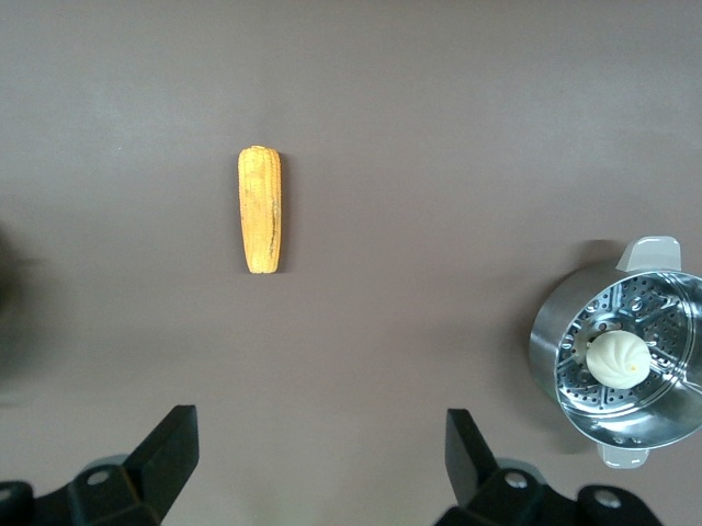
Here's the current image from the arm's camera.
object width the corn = 5 centimeters.
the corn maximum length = 15 centimeters.
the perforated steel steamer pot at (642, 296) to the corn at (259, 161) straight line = 53 centimeters.
